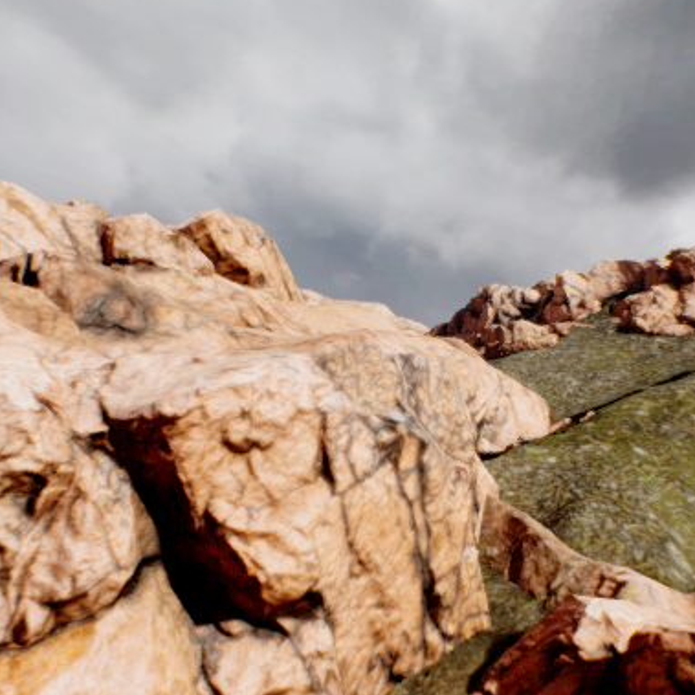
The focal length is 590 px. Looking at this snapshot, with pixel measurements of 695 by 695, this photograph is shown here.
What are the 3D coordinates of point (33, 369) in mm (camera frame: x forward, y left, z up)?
(23413, 12070, -949)

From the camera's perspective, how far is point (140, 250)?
141ft

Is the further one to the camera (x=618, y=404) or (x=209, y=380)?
(x=618, y=404)

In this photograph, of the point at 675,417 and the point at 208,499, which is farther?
the point at 675,417

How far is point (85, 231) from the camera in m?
44.1

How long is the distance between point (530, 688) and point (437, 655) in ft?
17.7

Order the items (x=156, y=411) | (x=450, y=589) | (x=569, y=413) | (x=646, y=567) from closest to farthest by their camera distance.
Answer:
1. (x=156, y=411)
2. (x=450, y=589)
3. (x=646, y=567)
4. (x=569, y=413)

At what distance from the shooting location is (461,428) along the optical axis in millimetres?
30370

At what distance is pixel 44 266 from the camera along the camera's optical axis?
99.7ft

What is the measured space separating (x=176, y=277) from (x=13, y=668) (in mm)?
23490

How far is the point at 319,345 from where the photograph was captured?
1124 inches

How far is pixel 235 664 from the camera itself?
2002 centimetres

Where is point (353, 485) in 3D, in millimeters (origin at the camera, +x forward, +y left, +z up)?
(23219, -255, -5580)

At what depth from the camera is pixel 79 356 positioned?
26320 millimetres

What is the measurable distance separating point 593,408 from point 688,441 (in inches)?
519

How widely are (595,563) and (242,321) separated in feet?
81.9

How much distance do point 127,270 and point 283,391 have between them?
664 inches

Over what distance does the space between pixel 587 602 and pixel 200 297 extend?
2678cm

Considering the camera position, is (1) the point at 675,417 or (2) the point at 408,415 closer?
(2) the point at 408,415

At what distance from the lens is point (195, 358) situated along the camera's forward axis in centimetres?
2708

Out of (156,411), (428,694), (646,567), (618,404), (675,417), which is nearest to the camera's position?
(156,411)

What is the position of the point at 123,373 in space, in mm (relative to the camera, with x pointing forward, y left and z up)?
(26002, 9635, -1214)

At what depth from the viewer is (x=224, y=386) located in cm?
2142
